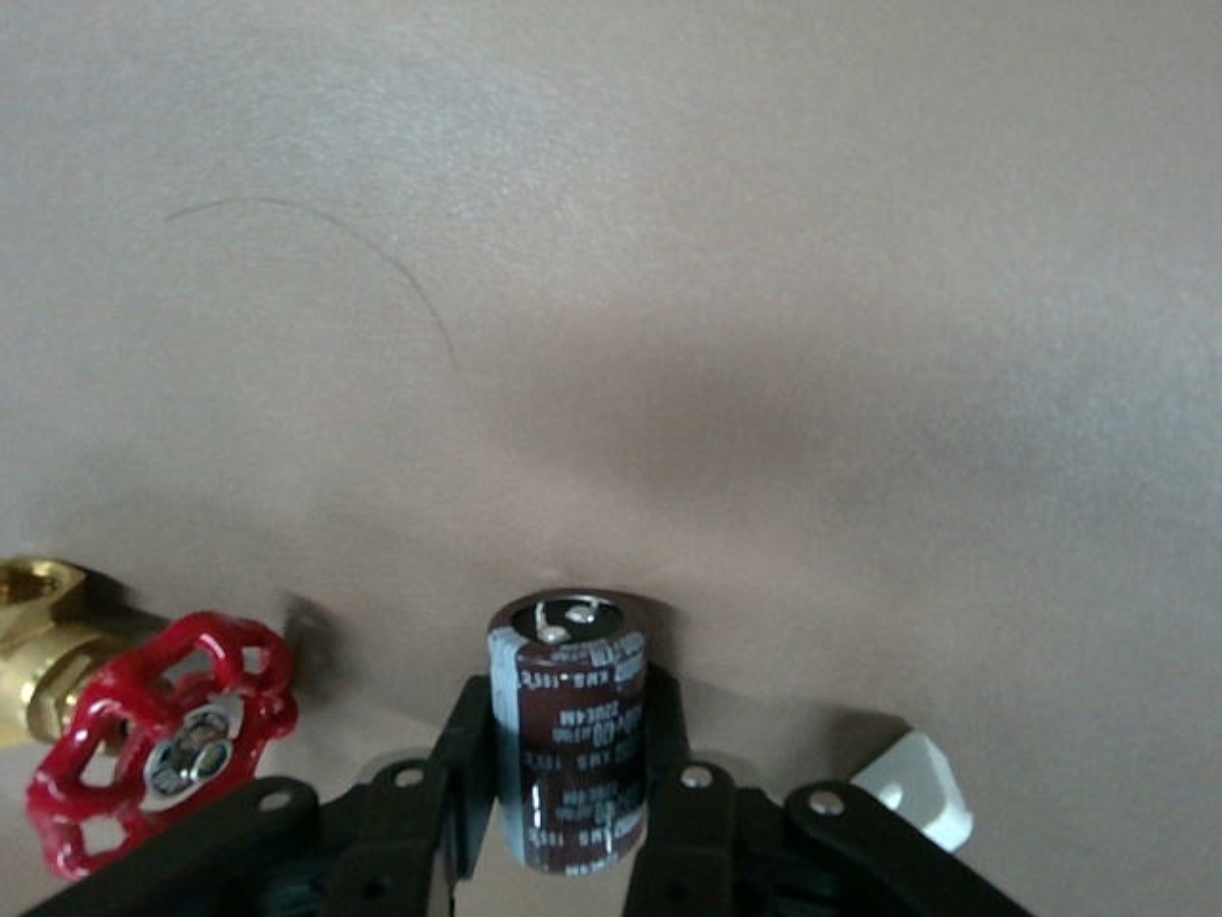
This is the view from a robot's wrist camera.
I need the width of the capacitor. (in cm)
2.7 cm
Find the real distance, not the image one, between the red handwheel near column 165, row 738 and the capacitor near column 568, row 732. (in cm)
7.0 cm
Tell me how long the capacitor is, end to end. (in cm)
5.2 cm
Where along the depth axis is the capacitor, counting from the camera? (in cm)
13.1 cm
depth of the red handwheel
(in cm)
12.8 cm
